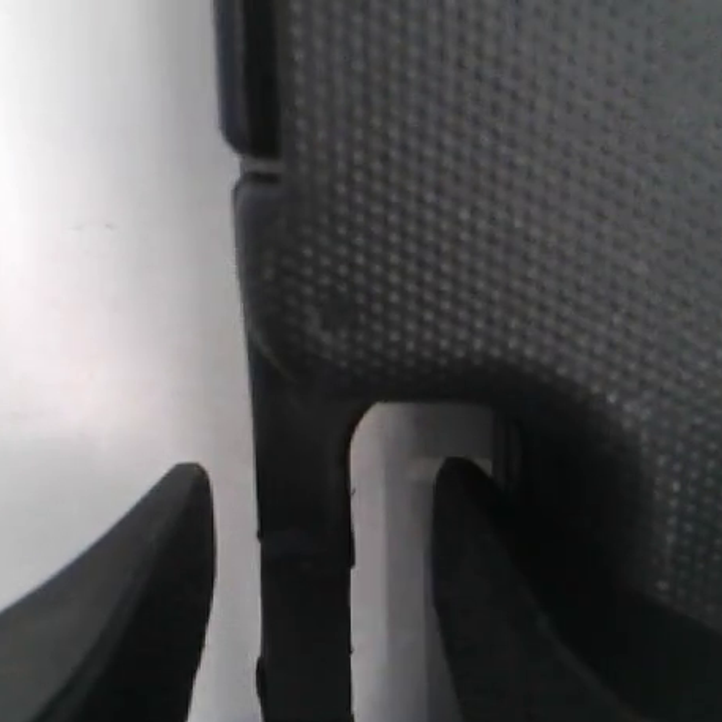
**Question:** By how much, and which way, is the handle bar at <300, 523> off to the side of the gripper (metres)? Number only. Positive means right.
**Answer:** -0.003

**Question:** To aim straight at the handle bar at <300, 523>, how far up or down in the gripper's own frame should the gripper travel (metres)? Number only. Use signs: + is down.
**Answer:** -0.007

